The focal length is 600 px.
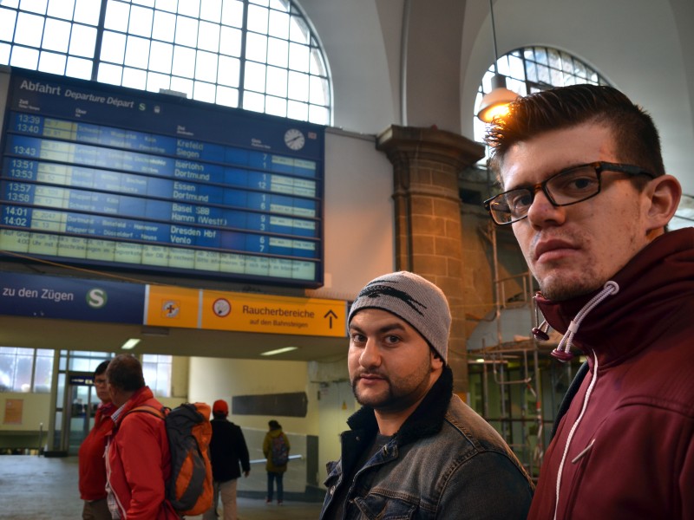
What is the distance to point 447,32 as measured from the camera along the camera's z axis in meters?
9.99

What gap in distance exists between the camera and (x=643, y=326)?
0.97 meters

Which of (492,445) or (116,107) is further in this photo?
(116,107)

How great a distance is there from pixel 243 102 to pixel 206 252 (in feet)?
13.3

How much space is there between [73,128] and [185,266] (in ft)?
6.91

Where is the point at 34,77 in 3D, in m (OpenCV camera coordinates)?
(-3.75, -2.19, 7.23)

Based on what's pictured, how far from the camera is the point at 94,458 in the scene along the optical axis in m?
4.07

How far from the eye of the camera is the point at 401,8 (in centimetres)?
982

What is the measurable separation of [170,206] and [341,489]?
619 cm

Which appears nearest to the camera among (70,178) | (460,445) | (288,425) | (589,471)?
(589,471)

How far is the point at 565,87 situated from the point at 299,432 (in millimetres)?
12350

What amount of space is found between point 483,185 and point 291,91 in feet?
13.6

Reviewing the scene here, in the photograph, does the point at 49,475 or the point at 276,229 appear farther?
the point at 49,475

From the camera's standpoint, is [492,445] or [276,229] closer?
[492,445]

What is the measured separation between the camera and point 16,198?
6.81 m

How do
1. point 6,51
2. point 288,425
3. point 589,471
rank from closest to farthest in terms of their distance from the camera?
point 589,471, point 6,51, point 288,425

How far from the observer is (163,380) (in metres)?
26.2

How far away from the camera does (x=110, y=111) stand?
7.46 m

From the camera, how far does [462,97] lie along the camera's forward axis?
11.6 m

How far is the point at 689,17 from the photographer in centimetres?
1270

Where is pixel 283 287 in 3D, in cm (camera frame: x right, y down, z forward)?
(-85, 36, 801)

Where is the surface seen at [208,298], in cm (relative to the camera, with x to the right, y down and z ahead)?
(-171, 48, 748)

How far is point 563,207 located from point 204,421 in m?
3.17
